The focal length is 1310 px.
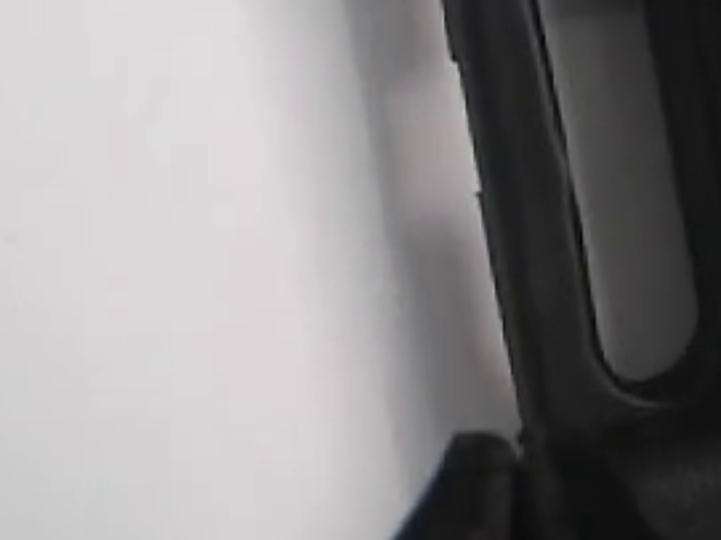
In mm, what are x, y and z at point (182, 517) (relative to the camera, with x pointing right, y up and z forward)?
(-31, -44, 241)

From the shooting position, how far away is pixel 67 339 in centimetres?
23.9

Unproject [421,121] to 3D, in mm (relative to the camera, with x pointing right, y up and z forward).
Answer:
(11, 28, 241)

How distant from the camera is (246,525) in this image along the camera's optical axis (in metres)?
0.24

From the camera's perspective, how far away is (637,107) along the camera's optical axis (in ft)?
0.79

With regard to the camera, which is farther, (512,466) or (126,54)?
(126,54)

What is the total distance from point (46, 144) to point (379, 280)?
6.3cm

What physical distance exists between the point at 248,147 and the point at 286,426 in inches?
2.01

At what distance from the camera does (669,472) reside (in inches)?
7.55

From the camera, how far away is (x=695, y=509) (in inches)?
7.39

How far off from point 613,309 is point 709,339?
0.107ft

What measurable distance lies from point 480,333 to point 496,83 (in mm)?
56

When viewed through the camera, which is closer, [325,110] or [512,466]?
[512,466]

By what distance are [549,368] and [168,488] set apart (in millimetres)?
78

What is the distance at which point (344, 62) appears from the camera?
240mm

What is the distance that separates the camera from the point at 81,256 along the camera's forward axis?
239mm

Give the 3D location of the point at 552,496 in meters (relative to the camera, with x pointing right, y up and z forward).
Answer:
(0.015, -0.018, 0.101)

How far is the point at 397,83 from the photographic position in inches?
9.48

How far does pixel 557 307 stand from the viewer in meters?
0.20

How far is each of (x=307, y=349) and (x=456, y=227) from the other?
35 millimetres
